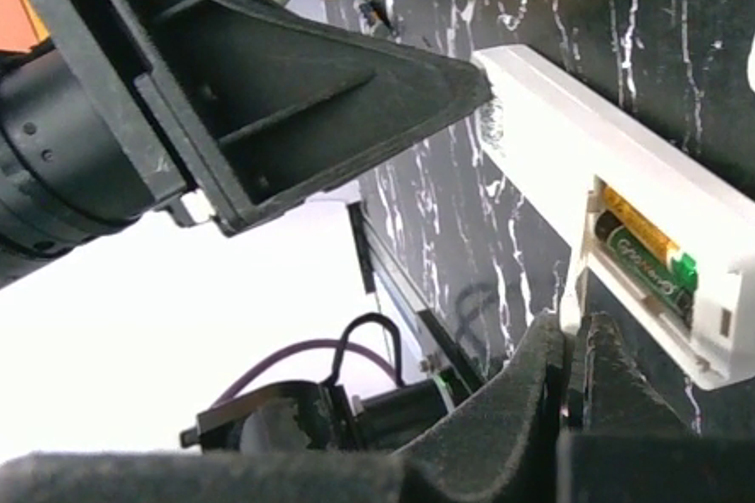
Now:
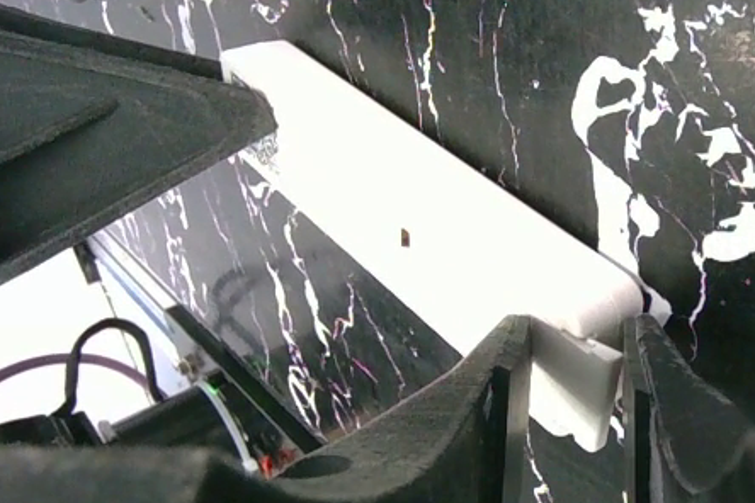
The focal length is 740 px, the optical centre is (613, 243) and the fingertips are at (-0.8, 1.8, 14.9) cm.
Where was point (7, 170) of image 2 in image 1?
[297, 122]
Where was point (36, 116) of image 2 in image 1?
[319, 80]
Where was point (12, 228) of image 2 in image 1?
[296, 169]
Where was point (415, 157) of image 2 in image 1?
[610, 127]
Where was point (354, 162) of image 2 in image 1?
[557, 132]
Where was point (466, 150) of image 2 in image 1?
[657, 122]
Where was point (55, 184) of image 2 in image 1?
[327, 136]
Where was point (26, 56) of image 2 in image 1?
[315, 34]
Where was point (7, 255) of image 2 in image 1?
[290, 185]
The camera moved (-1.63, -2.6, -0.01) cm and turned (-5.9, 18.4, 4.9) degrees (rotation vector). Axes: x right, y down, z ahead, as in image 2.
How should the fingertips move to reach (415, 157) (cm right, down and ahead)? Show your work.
In image 1: (610, 127)
Lens distortion: small
Without the rotation = (610, 127) rotated by (5.9, -18.4, -4.9) degrees = (346, 49)
Disparity in y = 49 - 157 = -108 px
Pixels from centre = 49 - 243 = -194 px
Depth = (focal length * move down - pixels from centre * move ahead) / disparity = (740 * (-2.6) - (-194) * (-0.01)) / (-108) = (-1924 - 1.94) / (-108) = -1925.94 / (-108) = 17.8 cm
Right of the camera = (x - centre x) * depth / focal length = (415 - 613) * 17.8 / 740 = -4.8 cm
Down from the camera = (y - centre y) * depth / focal length = (157 - 243) * 17.8 / 740 = -2.1 cm
From the fingertips = (right, down, depth) - fingertips = (-4.8, -2.1, 17.8) - (-0.8, 1.8, 14.9) = (-4.0, -3.9, 2.9) cm
Between the fingers? no
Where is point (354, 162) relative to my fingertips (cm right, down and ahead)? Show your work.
In image 1: (557, 132)
Lens distortion: small
Without the rotation = (557, 132) rotated by (5.9, -18.4, -4.9) degrees = (285, 56)
Disparity in y = 56 - 162 = -106 px
Pixels from centre = 56 - 243 = -187 px
Depth = (focal length * move down - pixels from centre * move ahead) / disparity = (740 * (-2.6) - (-187) * (-0.01)) / (-106) = (-1924 - 1.87) / (-106) = -1925.87 / (-106) = 18.2 cm
Right of the camera = (x - centre x) * depth / focal length = (354 - 613) * 18.2 / 740 = -6.4 cm
Down from the camera = (y - centre y) * depth / focal length = (162 - 243) * 18.2 / 740 = -2.0 cm
From the fingertips = (right, down, depth) - fingertips = (-6.4, -2.0, 18.2) - (-0.8, 1.8, 14.9) = (-5.6, -3.8, 3.3) cm
Between the fingers? no
